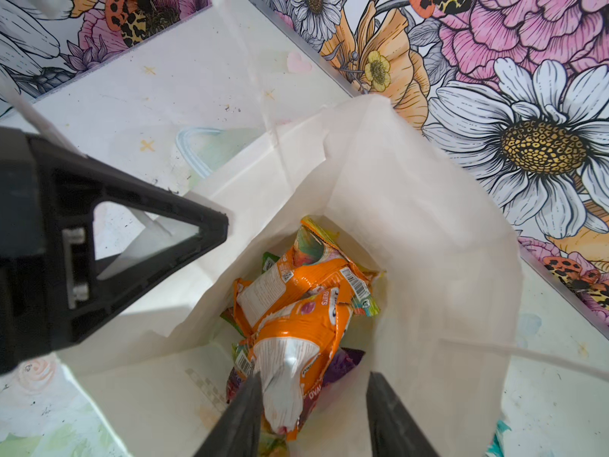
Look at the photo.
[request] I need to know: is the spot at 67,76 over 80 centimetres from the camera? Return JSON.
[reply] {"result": false}
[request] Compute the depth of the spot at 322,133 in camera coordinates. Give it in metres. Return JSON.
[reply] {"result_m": 0.168}
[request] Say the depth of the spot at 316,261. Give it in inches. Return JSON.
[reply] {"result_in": 9.9}
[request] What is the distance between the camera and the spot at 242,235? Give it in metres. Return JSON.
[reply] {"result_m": 0.159}
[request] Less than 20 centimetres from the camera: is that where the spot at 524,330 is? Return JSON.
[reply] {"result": false}
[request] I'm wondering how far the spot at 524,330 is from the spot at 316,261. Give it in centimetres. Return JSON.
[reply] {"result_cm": 42.1}
